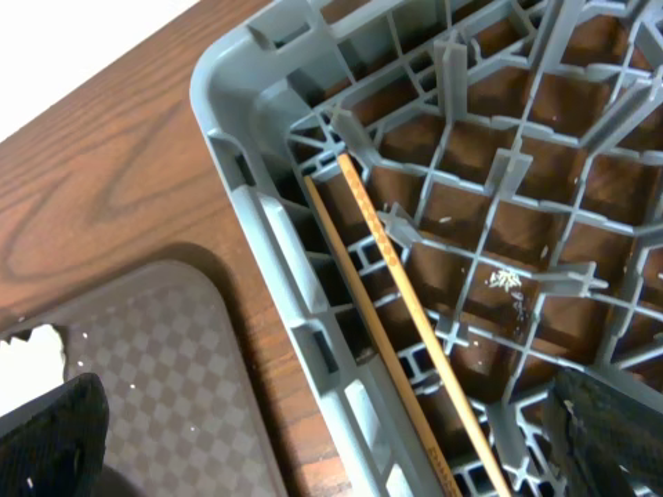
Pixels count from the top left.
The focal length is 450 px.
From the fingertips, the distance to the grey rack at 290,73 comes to eight inches.
